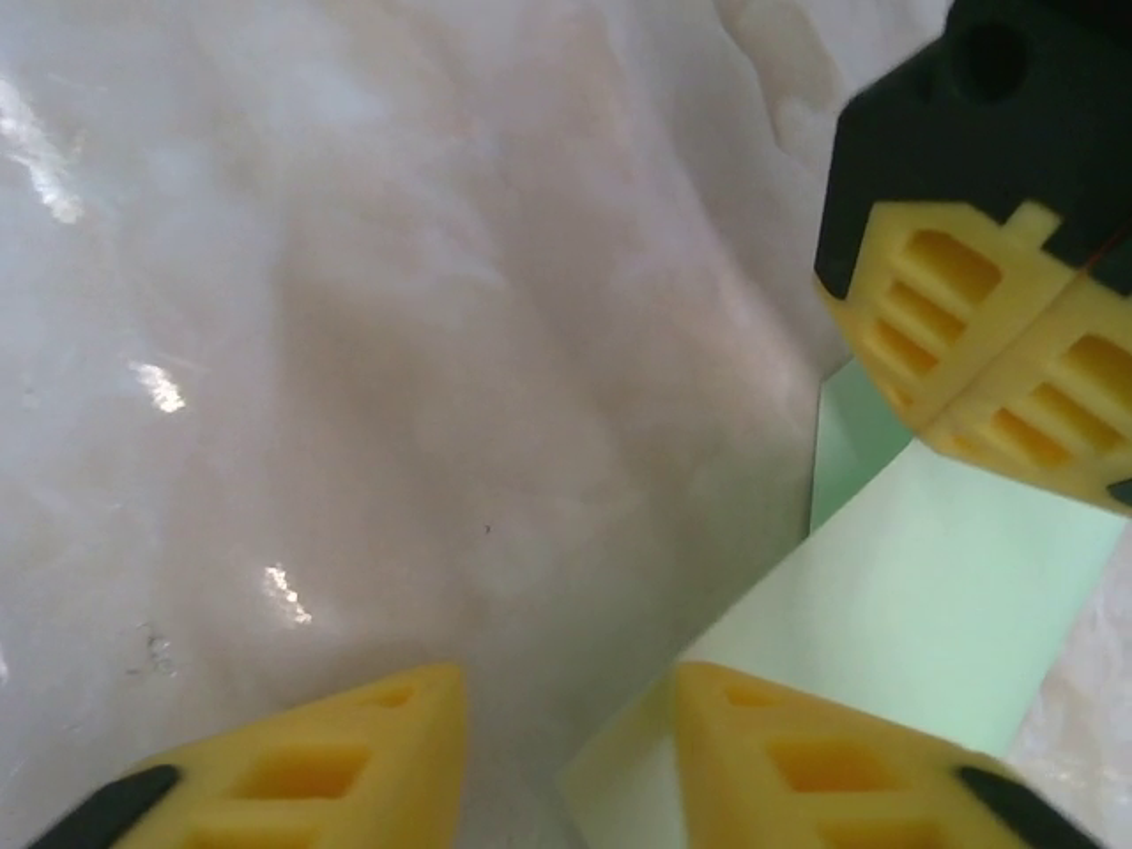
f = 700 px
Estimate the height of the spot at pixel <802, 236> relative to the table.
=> It's 0.0 in up.
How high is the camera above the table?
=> It's 4.0 in up.
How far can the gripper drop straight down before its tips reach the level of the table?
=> I'd estimate 0.7 in.
